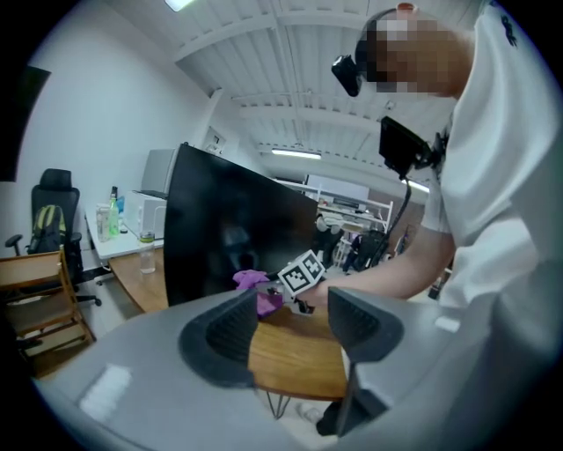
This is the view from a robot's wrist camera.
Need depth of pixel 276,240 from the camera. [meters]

0.424 meters

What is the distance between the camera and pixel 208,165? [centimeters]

22.7 centimeters

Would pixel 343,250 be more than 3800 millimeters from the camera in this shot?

No

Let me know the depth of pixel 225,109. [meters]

1.618 meters

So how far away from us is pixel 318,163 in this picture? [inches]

130.6 inches

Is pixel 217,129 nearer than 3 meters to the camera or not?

Yes

